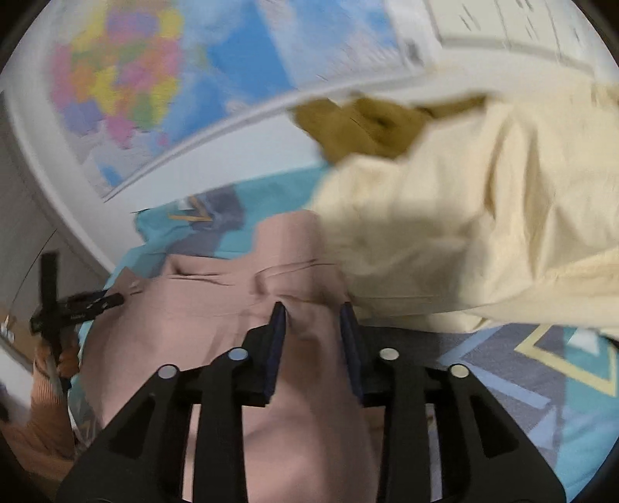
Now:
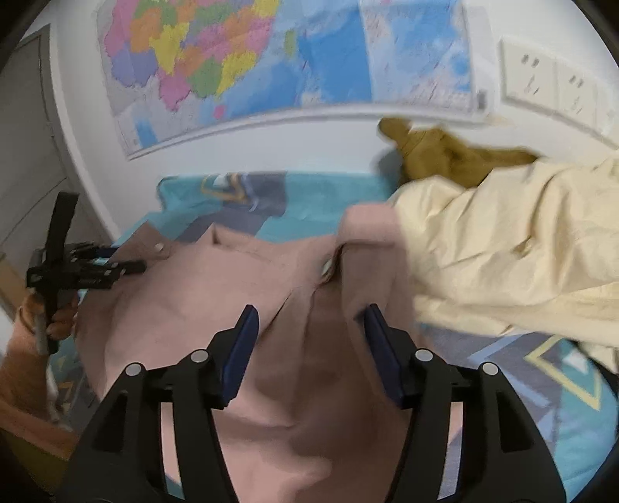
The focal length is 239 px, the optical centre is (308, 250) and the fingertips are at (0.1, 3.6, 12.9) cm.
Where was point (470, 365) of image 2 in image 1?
[439, 366]
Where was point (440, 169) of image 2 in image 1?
[363, 145]
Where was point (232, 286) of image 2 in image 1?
[195, 312]
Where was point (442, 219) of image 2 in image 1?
[369, 205]
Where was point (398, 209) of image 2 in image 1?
[316, 205]
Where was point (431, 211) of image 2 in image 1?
[356, 197]
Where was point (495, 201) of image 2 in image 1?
[433, 169]
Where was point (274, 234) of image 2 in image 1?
[230, 250]
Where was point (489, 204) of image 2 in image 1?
[425, 175]
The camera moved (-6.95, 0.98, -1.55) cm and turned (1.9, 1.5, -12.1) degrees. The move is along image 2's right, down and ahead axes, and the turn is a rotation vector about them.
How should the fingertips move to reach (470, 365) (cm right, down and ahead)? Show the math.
Same point in image 1: (439, 366)
Lens distortion: too large to triangulate
Depth by eye ≈ 14.9 cm
Right of the camera ≈ 13.7 cm
Down from the camera ≈ 9.7 cm
Offset = (right, down, depth) − fingertips = (13.7, 9.7, 14.9) − (0.1, 3.6, 12.9) = (13.6, 6.1, 2.0) cm
If I closed now, would that point be between the fingertips? no
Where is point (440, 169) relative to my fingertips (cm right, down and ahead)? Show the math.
Same point in image 1: (363, 145)
Lens distortion: too large to triangulate
Depth by eye ≈ 19.2 cm
Right of the camera ≈ 12.5 cm
Down from the camera ≈ -7.7 cm
Offset = (right, down, depth) − fingertips = (12.5, -7.7, 19.2) − (0.1, 3.6, 12.9) = (12.4, -11.3, 6.3) cm
If I closed now, would that point be between the fingertips? no
